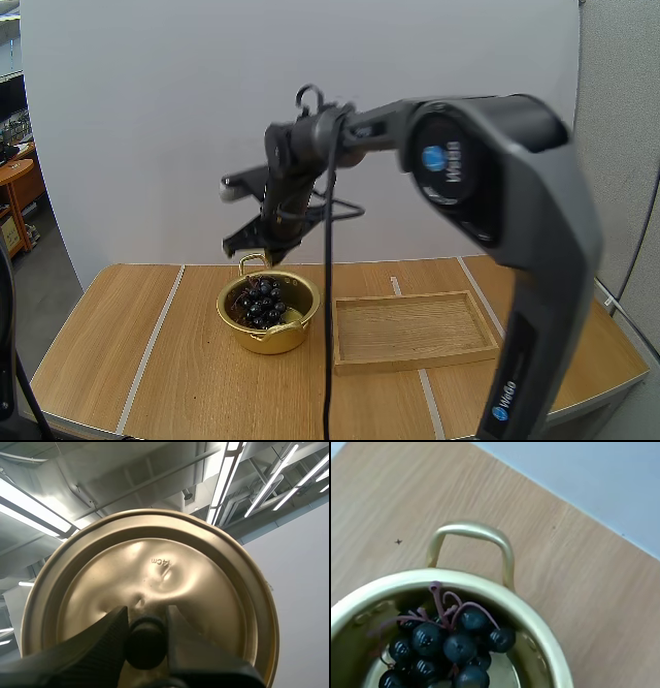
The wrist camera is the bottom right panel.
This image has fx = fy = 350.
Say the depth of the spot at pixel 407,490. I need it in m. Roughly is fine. 0.31 m
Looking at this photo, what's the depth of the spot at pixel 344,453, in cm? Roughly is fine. 32 cm
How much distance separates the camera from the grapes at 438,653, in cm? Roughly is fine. 21 cm
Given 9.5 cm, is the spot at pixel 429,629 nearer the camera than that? No
